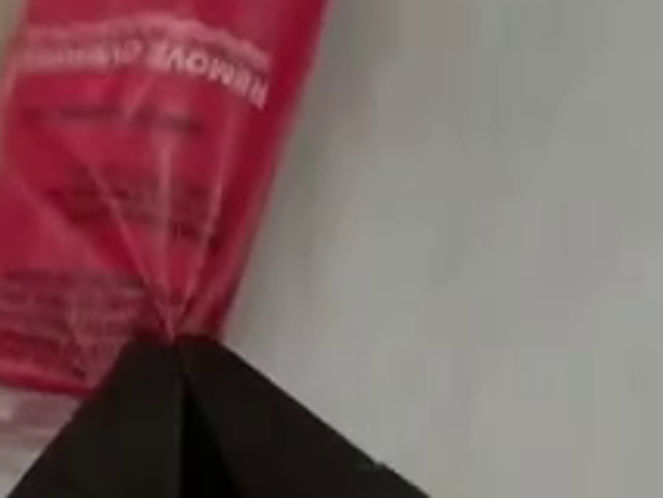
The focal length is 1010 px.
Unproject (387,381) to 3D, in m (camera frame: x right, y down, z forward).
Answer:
(0.007, 0.020, 0.157)

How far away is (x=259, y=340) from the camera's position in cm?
15.6

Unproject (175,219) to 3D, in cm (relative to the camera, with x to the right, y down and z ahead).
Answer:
(-1.8, -0.3, 11.7)

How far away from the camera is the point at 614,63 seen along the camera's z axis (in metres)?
0.189

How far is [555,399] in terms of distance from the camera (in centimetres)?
16.1

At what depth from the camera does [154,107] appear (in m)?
0.121

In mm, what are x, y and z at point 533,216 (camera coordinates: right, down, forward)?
(31, -5, 174)

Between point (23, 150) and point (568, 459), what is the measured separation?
0.090 m

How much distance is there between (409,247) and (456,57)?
3.8cm

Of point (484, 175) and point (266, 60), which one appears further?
point (484, 175)

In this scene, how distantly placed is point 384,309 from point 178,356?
0.217ft

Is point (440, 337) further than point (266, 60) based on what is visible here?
Yes

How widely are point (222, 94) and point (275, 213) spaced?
46 millimetres

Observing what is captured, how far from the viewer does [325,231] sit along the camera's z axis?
16.6 centimetres

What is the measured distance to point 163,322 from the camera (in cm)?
11.3

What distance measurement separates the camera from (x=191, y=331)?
0.113m

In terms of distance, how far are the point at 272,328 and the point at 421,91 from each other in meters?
0.051

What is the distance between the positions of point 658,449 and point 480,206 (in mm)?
44

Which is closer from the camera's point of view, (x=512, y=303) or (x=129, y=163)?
(x=129, y=163)

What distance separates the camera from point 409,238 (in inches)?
6.62

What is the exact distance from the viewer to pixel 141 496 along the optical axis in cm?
6.9
